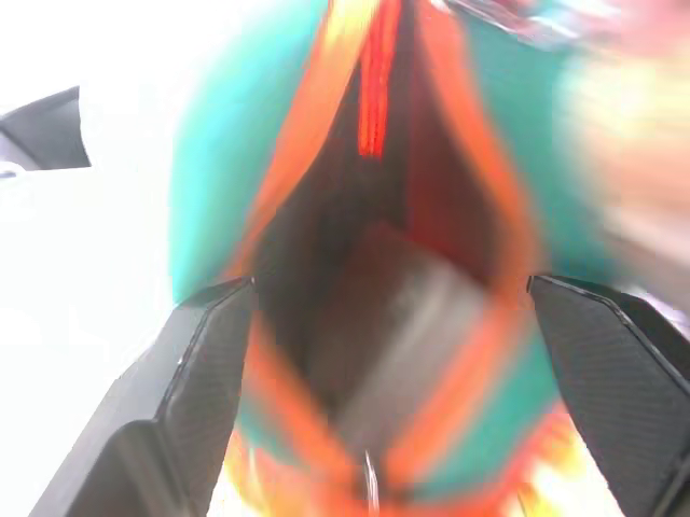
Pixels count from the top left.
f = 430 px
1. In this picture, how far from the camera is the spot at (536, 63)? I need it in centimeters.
7.8 cm
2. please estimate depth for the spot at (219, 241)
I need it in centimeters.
9.5 cm
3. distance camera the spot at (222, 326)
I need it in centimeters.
7.9 cm
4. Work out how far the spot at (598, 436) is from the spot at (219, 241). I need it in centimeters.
8.6 cm
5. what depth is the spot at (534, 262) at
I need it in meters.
0.101 m
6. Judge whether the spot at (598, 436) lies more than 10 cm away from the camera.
no
